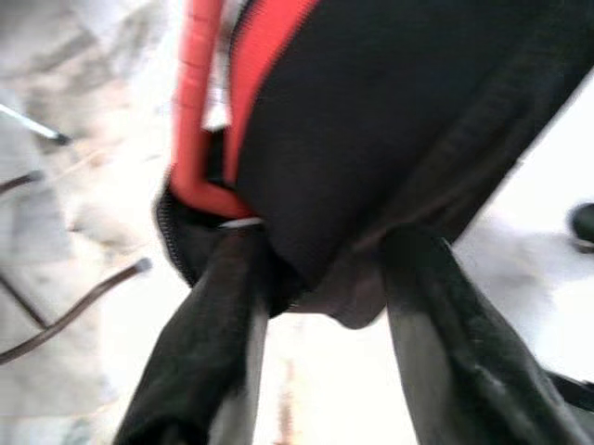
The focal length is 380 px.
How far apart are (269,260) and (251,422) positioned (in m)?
0.03

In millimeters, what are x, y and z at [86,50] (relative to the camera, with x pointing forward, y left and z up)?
(1043, 604, 486)

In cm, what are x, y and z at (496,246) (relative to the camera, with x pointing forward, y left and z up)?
(63.5, -32.5, -3.7)

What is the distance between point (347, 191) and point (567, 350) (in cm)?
66.5

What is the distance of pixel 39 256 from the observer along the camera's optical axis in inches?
37.65

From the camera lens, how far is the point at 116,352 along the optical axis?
0.84m

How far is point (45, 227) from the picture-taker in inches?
38.14

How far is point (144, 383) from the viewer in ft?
0.21

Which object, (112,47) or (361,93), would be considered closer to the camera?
(361,93)

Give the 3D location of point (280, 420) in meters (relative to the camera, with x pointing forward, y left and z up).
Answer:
(0.720, 0.042, -0.375)

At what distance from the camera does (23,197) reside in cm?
101.5

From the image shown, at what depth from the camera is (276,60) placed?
83 mm

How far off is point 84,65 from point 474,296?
1.24 meters

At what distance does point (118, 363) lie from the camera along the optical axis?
2.738 ft

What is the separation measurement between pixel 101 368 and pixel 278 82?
0.96 m

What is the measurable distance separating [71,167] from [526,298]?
1067 mm

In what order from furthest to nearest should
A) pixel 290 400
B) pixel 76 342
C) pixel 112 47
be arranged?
1. pixel 112 47
2. pixel 76 342
3. pixel 290 400

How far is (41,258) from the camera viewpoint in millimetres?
953

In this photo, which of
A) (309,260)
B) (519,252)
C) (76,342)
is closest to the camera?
(309,260)

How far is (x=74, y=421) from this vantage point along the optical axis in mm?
846

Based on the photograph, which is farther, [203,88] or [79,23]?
[79,23]

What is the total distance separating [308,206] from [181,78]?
3.8 centimetres

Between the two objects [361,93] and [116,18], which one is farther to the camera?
[116,18]
